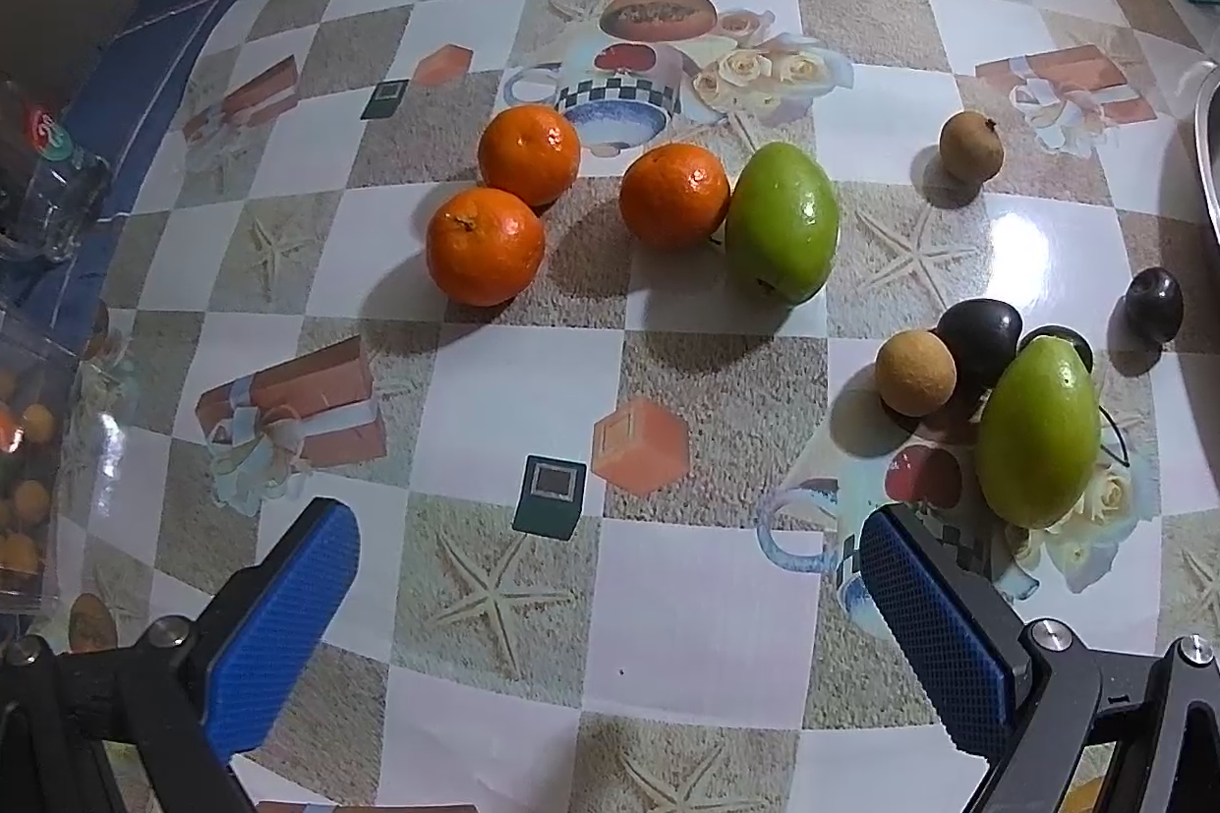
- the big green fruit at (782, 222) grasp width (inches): 1.3
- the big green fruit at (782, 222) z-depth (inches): 6.4
